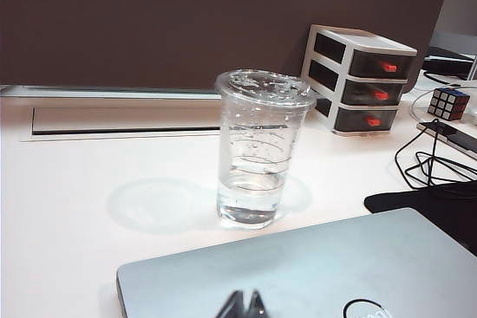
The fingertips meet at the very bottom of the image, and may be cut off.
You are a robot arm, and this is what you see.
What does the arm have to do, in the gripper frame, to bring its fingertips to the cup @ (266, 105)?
left 0.009 m; down 0.050 m; forward 0.245 m
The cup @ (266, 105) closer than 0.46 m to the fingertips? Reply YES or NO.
YES
